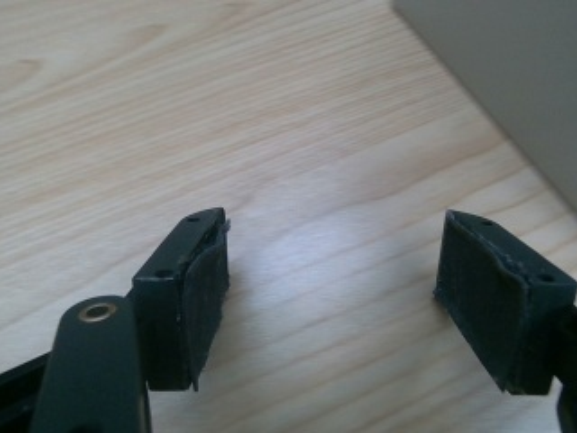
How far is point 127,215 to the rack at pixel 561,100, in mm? Around 134 mm.
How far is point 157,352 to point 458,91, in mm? Around 138 mm.
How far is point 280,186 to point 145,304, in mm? Around 67 mm.
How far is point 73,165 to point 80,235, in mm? Around 27 mm.
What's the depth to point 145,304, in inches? Around 2.6 in.
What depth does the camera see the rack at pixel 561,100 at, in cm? Around 11.4 cm.
